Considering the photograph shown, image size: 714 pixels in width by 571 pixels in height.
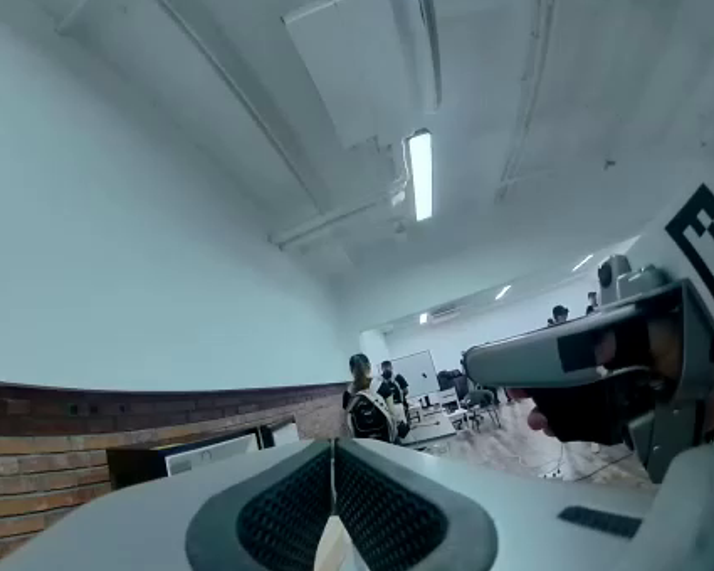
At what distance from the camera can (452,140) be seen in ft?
7.820

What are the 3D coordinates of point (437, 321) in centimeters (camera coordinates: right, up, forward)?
(161.6, -69.7, 497.2)

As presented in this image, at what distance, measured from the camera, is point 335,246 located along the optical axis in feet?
10.354

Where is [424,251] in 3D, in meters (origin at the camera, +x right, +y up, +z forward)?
(0.959, 0.501, 3.640)

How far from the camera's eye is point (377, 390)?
1.838 m

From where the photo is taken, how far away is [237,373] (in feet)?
3.977

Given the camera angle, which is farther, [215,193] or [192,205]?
[215,193]

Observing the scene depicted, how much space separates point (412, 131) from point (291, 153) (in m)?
0.977

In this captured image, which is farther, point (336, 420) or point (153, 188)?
point (336, 420)

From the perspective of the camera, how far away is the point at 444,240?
3609 mm

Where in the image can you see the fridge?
(189, 455)

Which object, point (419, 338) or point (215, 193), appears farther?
point (419, 338)

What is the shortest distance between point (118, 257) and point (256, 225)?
137.4cm

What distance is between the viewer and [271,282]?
1.994 m

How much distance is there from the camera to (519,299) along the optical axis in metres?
4.760

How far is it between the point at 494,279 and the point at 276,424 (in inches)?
132.04

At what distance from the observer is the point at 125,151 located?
89.0 centimetres

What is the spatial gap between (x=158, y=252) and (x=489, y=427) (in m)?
4.940
